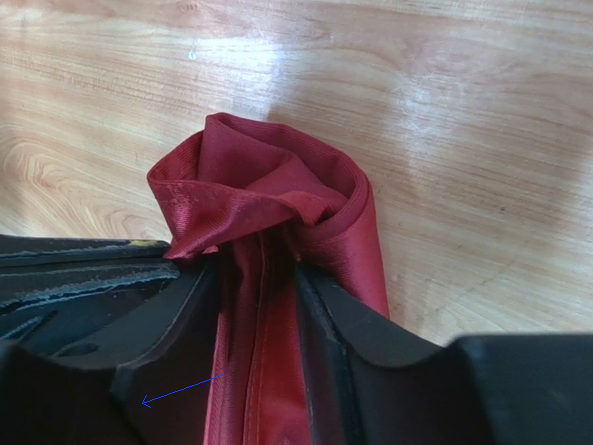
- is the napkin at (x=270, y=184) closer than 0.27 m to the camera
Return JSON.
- {"result": true}
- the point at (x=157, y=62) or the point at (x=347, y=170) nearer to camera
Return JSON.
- {"result": "point at (x=347, y=170)"}
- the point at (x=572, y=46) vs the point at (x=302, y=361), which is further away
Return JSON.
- {"result": "point at (x=302, y=361)"}
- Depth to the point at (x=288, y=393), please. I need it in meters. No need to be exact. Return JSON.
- {"result_m": 0.14}
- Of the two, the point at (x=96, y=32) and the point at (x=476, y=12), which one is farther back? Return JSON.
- {"result": "point at (x=96, y=32)"}
